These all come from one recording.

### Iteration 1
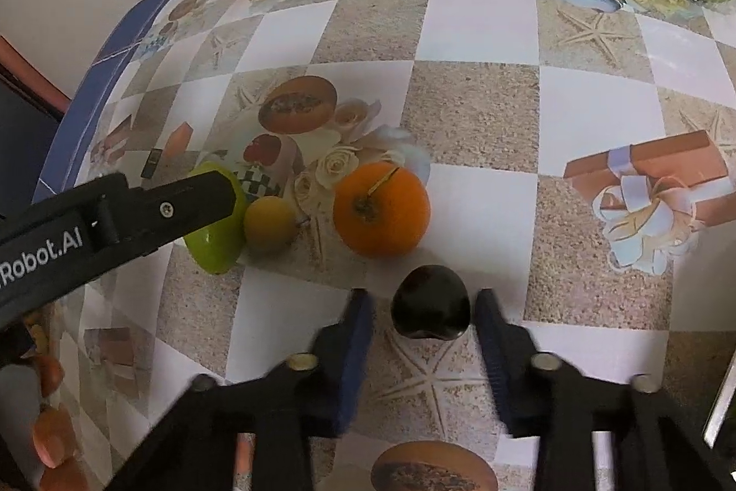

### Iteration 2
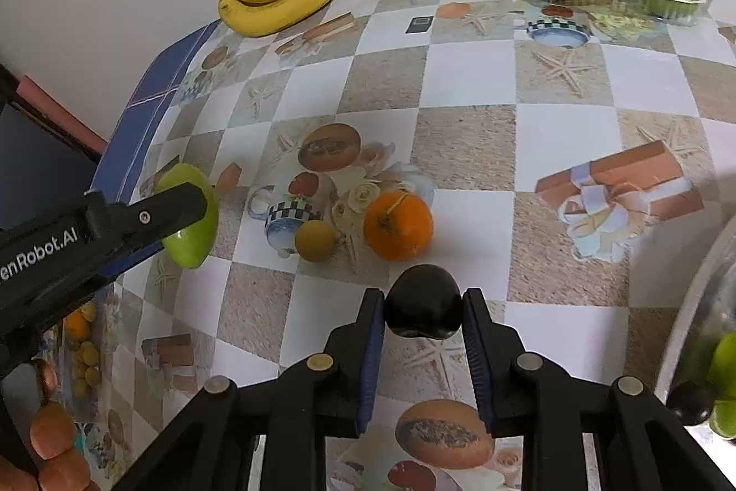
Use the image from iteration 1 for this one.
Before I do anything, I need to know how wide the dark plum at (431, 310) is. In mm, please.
Maybe 27 millimetres.
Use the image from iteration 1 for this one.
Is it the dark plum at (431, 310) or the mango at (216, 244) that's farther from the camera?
The mango is further.
